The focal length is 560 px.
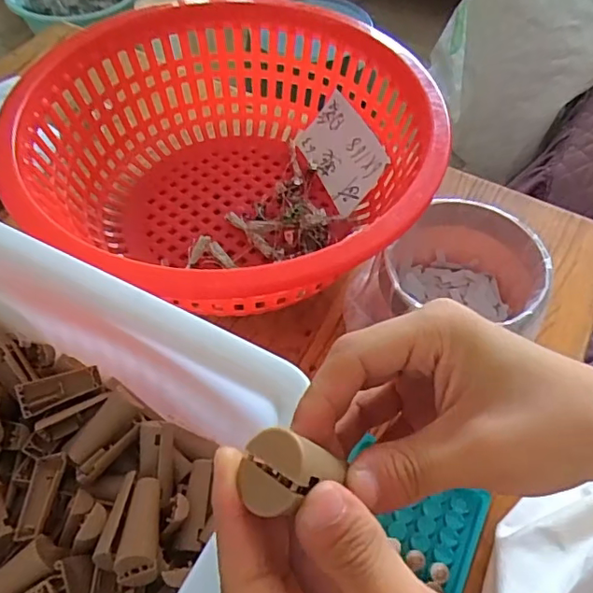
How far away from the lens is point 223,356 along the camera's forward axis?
0.294 metres

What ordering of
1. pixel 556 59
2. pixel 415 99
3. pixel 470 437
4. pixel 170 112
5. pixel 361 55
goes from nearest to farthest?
1. pixel 470 437
2. pixel 415 99
3. pixel 361 55
4. pixel 170 112
5. pixel 556 59

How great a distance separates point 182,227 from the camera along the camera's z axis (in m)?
0.498

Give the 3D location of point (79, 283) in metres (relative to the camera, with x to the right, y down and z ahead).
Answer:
(-0.124, -0.008, 0.322)

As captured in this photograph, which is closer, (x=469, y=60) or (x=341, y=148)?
(x=341, y=148)

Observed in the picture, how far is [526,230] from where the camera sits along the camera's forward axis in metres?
0.395

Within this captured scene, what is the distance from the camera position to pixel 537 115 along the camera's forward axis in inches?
32.55

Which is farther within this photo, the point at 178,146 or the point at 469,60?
the point at 469,60

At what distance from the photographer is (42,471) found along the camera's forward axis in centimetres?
35.0

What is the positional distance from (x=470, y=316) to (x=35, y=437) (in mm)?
289

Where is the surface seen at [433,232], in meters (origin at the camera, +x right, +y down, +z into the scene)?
(0.111, -0.052, 0.443)

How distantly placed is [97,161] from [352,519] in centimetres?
43.6

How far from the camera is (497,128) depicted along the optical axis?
0.873 metres

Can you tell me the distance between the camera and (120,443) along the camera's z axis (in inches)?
13.55

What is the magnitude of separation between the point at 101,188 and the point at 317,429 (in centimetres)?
39.7

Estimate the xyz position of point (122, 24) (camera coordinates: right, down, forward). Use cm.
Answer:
(-15.0, -23.5, 48.2)

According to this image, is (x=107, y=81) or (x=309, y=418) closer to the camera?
(x=309, y=418)

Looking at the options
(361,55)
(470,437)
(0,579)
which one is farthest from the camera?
(361,55)

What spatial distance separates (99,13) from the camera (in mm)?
1519

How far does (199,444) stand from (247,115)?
1.133 feet

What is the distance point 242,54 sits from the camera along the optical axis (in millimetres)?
534

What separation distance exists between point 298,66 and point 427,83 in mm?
149

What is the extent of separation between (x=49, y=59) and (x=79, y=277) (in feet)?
0.744
